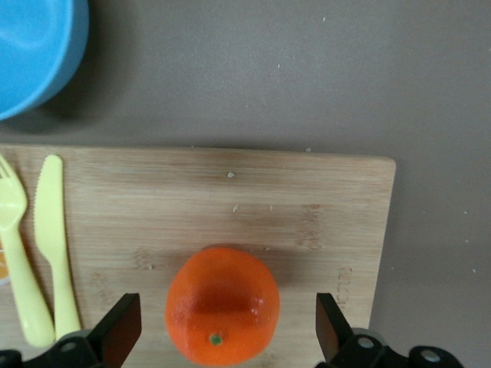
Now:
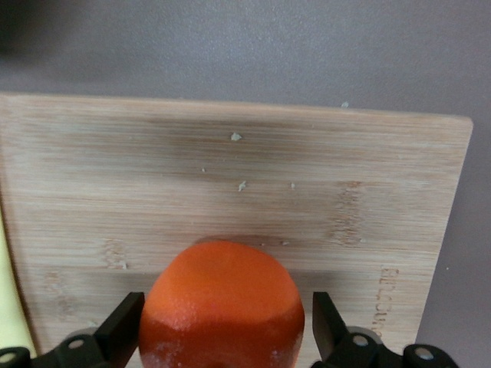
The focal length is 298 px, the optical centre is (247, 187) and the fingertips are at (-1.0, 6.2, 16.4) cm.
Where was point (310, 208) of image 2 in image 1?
[284, 224]
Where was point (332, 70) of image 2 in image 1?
[298, 127]
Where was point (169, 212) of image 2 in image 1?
[184, 227]
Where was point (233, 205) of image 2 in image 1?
[229, 222]
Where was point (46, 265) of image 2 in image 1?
[93, 267]
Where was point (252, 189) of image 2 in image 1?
[242, 211]
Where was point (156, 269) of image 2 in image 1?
[174, 269]
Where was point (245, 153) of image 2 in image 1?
[237, 186]
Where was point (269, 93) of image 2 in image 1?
[254, 142]
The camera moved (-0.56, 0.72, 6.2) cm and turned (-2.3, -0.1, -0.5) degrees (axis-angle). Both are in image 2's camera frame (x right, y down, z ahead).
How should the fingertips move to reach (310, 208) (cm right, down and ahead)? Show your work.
In image 1: (284, 224)
Lens distortion: small
Without the rotation = (284, 224) rotated by (2.3, 0.1, 0.5) degrees = (284, 212)
Shift in x = 284 - 310 = -26 px
Pixels from centre = 284 - 247 = 37 px
Depth = (focal length * move right - pixels from centre * move ahead) / shift = (298 * (-0.56) - 37 * 6.2) / (-26) = (-166.88 - 229.4) / (-26) = -396.28 / (-26) = 15.2 cm
Right of the camera = (x - centre x) * depth / focal length = (310 - 247) * 15.2 / 298 = 3.2 cm
Down from the camera = (y - centre y) * depth / focal length = (208 - 187) * 15.2 / 298 = 1.1 cm
Offset = (right, down, depth) - fingertips = (3.2, 1.1, 15.2) - (-1.0, 6.2, 16.4) = (4.2, -5.1, -1.2) cm
Is that point where the fingertips would close? no
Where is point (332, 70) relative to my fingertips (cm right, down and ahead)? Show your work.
In image 1: (298, 127)
Lens distortion: small
Without the rotation = (298, 127) rotated by (2.3, 0.1, 0.5) degrees = (300, 115)
Shift in y = 115 - 70 = 45 px
Pixels from centre = 115 - 187 = -72 px
Depth = (focal length * move down - pixels from centre * move ahead) / shift = (298 * 0.72 - (-72) * 6.2) / 45 = (214.56 - (-446.4)) / 45 = 660.96 / 45 = 14.7 cm
Right of the camera = (x - centre x) * depth / focal length = (332 - 247) * 14.7 / 298 = 4.2 cm
Down from the camera = (y - centre y) * depth / focal length = (70 - 187) * 14.7 / 298 = -5.8 cm
Offset = (right, down, depth) - fingertips = (4.2, -5.8, 14.7) - (-1.0, 6.2, 16.4) = (5.2, -12.0, -1.7) cm
Is that point where the fingertips would close? no
